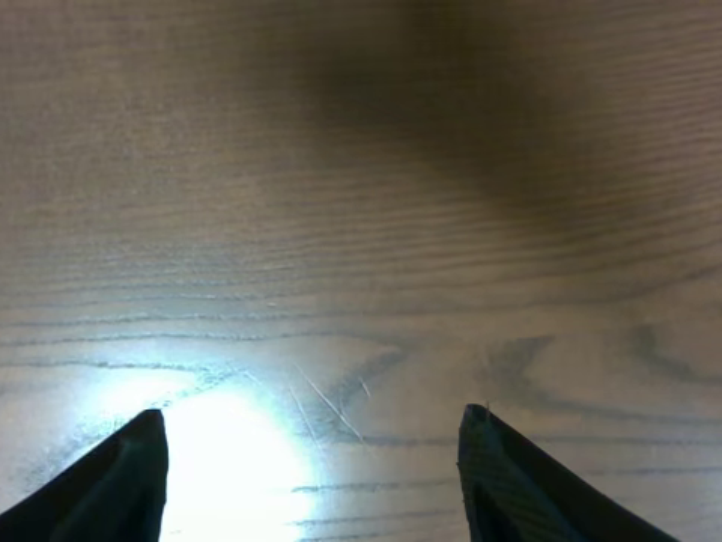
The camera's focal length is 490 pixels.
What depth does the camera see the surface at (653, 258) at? Approximately 268 mm.
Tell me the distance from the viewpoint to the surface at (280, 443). About 238 mm from the camera.
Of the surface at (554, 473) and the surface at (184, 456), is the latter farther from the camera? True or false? True
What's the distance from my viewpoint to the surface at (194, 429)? Close to 228 mm.
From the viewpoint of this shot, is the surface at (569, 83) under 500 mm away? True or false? True
